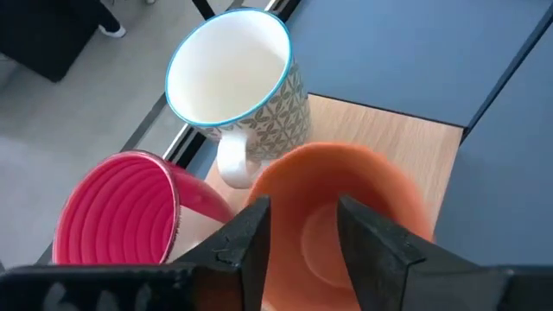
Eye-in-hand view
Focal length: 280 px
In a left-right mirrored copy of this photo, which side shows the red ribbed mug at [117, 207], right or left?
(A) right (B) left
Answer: (A)
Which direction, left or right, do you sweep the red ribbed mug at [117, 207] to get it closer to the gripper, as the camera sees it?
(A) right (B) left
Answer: (A)
